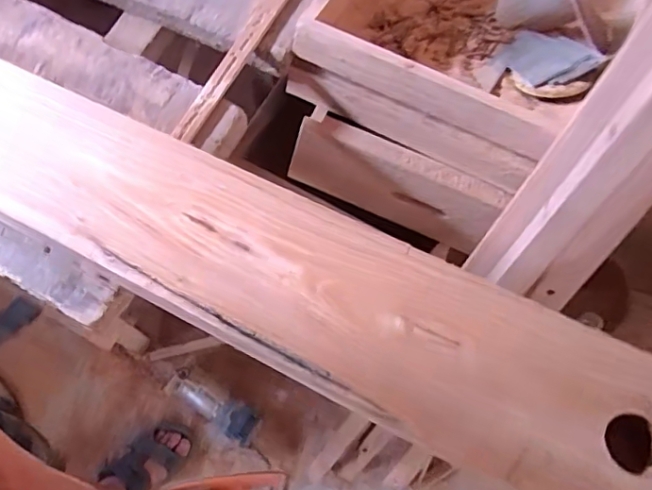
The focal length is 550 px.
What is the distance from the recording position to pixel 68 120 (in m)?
0.506

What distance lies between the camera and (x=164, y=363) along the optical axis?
3.854 feet

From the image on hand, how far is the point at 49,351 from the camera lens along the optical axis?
1166mm

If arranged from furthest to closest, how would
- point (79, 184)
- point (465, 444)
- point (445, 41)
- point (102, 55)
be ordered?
point (445, 41) → point (102, 55) → point (79, 184) → point (465, 444)

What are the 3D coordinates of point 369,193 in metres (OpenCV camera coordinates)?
(0.056, -0.072, 0.772)

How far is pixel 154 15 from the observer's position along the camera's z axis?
2.287ft

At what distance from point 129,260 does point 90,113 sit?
165 mm

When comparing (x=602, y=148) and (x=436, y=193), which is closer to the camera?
(x=602, y=148)

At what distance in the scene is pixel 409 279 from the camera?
18.63 inches

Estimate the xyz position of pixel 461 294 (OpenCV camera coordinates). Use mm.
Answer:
(109, 41, 472)

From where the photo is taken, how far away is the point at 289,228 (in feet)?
1.581

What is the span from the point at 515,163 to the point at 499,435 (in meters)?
0.349

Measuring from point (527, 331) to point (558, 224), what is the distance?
142 millimetres

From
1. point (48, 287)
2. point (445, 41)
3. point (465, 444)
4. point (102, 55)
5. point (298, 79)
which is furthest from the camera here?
point (445, 41)

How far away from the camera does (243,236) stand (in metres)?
0.475

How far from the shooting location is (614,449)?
0.451 meters

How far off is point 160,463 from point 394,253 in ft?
2.722

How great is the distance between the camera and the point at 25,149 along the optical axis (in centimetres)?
49.2

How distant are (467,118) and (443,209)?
140 mm

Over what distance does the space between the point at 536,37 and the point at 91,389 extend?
3.481ft

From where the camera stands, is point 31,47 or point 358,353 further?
point 31,47

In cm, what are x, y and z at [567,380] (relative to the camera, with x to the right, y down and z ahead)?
(18.2, 10.5, 45.3)
